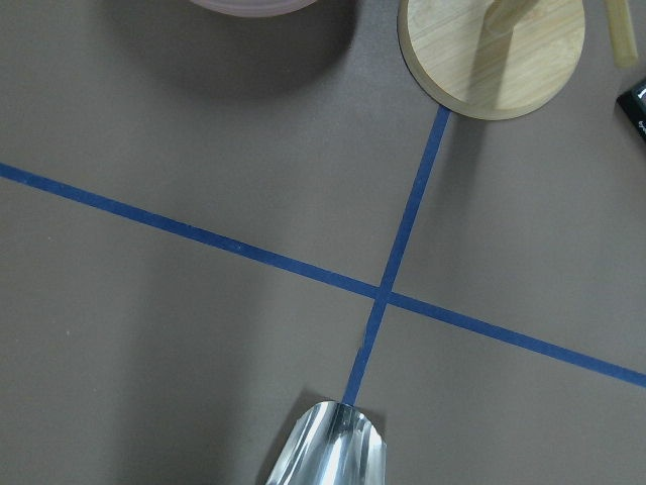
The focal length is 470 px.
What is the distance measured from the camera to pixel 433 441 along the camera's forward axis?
1.201 ft

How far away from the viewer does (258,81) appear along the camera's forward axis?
36.5 cm

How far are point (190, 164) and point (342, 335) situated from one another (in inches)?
7.01

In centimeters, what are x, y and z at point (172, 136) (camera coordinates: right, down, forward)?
(-11.7, -8.0, 36.0)

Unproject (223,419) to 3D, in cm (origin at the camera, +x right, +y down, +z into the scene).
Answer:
(-7.7, 13.7, 35.7)

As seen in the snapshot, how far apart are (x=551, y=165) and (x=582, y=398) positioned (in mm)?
189

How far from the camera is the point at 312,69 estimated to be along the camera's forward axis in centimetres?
36.8

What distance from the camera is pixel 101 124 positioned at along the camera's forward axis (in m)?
0.357

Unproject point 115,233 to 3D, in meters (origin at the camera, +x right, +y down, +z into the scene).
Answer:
(-0.159, -0.005, 0.356)

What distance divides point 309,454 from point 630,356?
0.881 ft

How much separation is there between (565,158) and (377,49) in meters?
0.176

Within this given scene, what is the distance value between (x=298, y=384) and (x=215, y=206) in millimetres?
152

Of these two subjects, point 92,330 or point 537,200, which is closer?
point 92,330

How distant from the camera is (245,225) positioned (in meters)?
0.362

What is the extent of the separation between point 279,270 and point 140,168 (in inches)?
5.19

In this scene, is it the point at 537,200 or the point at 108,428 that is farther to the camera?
the point at 537,200

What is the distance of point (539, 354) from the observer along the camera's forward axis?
14.67 inches

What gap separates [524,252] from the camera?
1.227ft

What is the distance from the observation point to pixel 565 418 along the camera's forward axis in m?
0.372

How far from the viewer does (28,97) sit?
355mm
